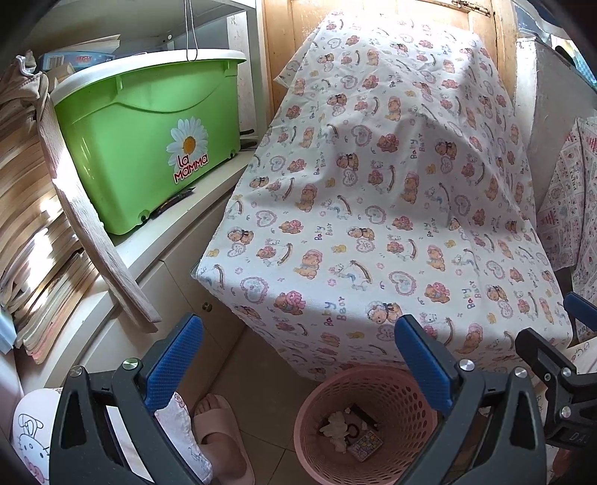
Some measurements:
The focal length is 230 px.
The depth of the spot at x=374, y=140 is 30.8 centimeters.
Measured in 3D, the distance from the spot at x=138, y=334 to the spot at x=181, y=259 is 15.0 centimeters.
The spot at x=181, y=259 lies at roughly 36.1 centimeters from the camera.
Seen from the camera, the spot at x=308, y=276 lies at a depth of 25.4 centimeters.
A string stretched from the spot at x=374, y=140 to the spot at x=188, y=68 would measure 34.1 centimeters.
Checking the spot at x=188, y=68 against the spot at x=406, y=415, the farther from the camera turns out to be the spot at x=406, y=415.
The range from the camera to the spot at x=390, y=397 is 38.0 centimeters.
Measured point to point, the spot at x=308, y=276 and the spot at x=406, y=415 are 38.2 centimeters apart.
